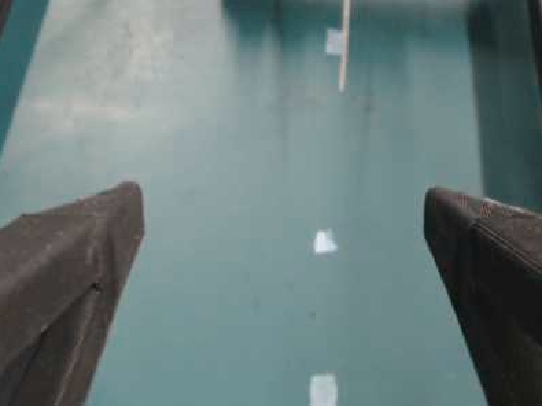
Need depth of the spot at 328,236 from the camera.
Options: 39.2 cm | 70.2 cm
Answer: 39.2 cm
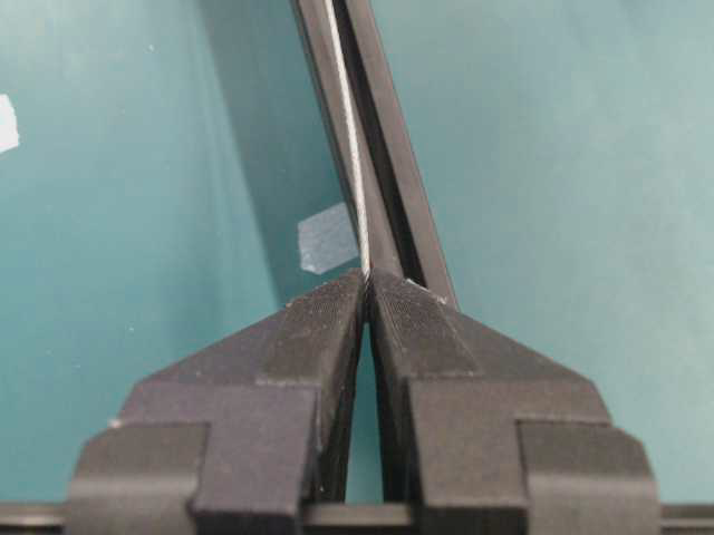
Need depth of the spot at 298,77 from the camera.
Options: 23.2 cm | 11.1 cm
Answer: 23.2 cm
